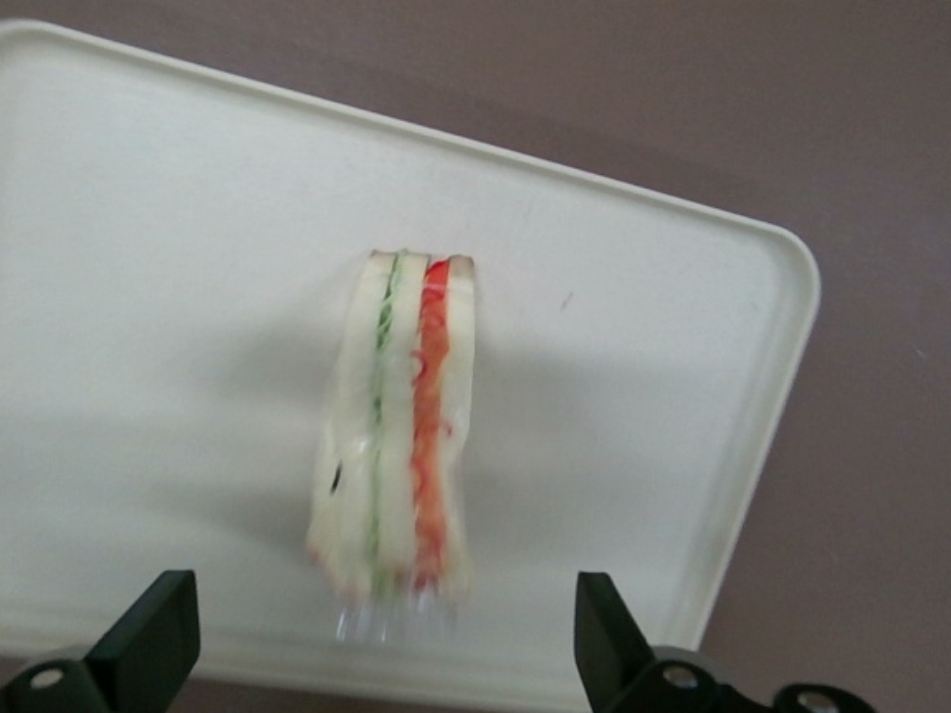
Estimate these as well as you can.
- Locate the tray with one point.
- 106,301
